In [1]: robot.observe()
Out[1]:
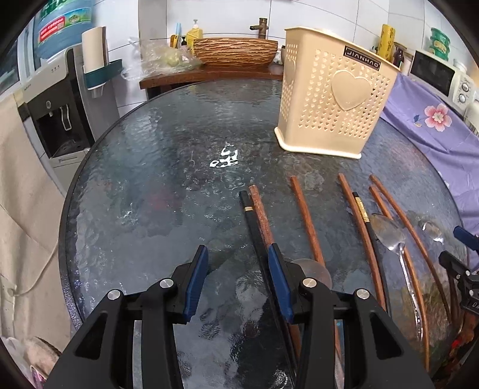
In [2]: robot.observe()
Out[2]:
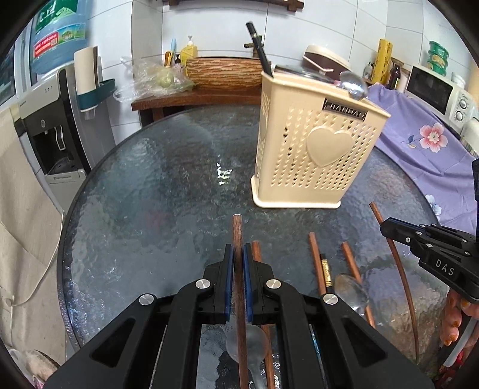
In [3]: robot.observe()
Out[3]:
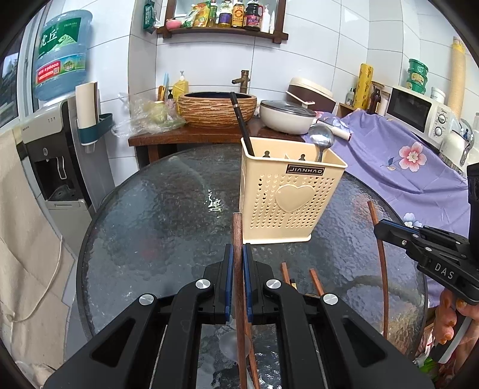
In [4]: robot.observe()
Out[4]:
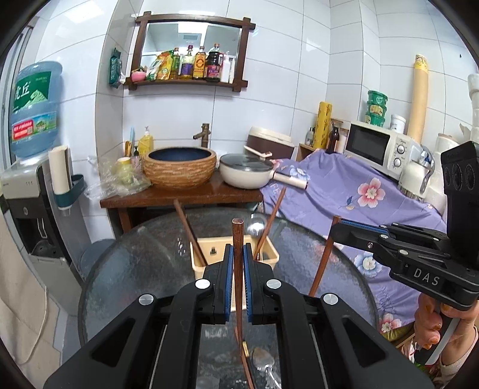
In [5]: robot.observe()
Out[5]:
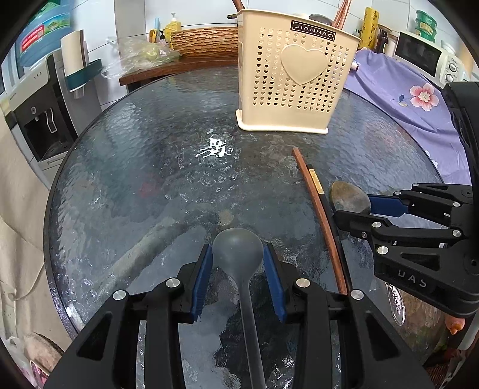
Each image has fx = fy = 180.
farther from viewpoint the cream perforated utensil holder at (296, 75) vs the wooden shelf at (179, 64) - the wooden shelf
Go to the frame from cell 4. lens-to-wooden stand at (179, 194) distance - 79.5 centimetres
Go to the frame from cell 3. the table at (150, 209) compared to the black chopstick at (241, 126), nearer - the black chopstick
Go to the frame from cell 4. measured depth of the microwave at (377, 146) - 78.6 centimetres
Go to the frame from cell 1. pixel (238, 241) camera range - 14.2 centimetres
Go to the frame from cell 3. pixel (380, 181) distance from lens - 65.4 centimetres
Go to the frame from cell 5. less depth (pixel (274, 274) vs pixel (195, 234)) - pixel (274, 274)
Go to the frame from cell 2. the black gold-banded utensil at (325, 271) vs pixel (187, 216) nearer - the black gold-banded utensil at (325, 271)
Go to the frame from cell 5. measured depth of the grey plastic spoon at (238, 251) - 12.4 centimetres
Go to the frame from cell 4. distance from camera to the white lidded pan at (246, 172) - 83.6 centimetres
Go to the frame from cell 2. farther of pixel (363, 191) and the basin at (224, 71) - the basin at (224, 71)
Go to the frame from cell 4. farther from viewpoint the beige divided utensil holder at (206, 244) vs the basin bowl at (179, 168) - the basin bowl
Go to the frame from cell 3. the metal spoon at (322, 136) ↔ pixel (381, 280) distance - 28.3 centimetres
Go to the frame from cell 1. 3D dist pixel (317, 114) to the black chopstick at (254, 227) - 14.8 centimetres
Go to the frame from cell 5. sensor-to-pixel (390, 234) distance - 8.2 centimetres
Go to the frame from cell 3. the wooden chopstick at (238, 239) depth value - 12.5 centimetres
